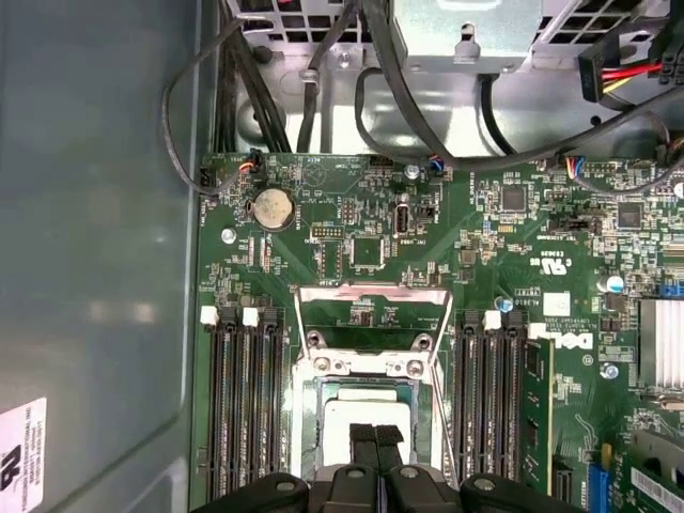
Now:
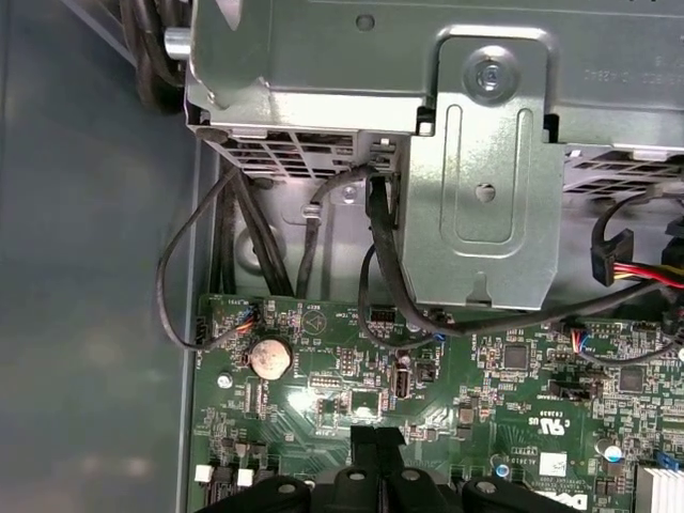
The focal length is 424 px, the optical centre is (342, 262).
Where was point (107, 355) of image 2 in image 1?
[114, 139]
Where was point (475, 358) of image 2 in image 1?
[473, 202]
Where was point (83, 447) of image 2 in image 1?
[92, 210]
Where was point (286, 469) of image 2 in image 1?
[291, 322]
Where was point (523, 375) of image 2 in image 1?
[522, 217]
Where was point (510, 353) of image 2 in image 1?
[508, 195]
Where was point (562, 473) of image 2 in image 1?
[566, 313]
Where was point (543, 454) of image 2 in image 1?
[546, 295]
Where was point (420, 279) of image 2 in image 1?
[410, 31]
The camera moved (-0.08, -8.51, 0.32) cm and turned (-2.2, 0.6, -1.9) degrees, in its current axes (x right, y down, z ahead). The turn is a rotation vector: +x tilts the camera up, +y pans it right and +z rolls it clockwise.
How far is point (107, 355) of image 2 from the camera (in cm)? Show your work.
In image 1: (114, 139)
Lens distortion: small
With the camera's turn undone = (114, 139) rotated by (2.2, -0.6, 1.9) degrees = (110, 113)
Shift in y = 113 - 355 = -242 px
Pixels from centre = 113 - 262 = -149 px
Depth = (focal length · move down - pixels from centre · move ahead) / shift = (424 · (-8.51) - (-149) · 0.32) / (-242) = (-3608.24 - (-47.68)) / (-242) = -3560.56 / (-242) = 14.7 cm
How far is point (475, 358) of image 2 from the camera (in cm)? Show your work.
In image 1: (473, 202)
Lens distortion: small
With the camera's turn undone = (473, 202) rotated by (2.2, -0.6, 1.9) degrees = (471, 190)
Shift in y = 190 - 358 = -168 px
Pixels from centre = 190 - 262 = -72 px
Depth = (focal length · move down - pixels from centre · move ahead) / shift = (424 · (-8.51) - (-72) · 0.32) / (-168) = (-3608.24 - (-23.04)) / (-168) = -3585.2 / (-168) = 21.3 cm
